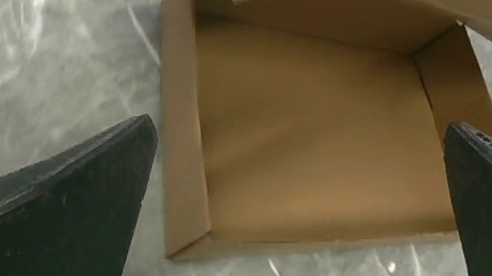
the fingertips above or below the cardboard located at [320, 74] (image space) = below
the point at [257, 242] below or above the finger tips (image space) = below
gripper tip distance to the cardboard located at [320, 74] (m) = 0.290
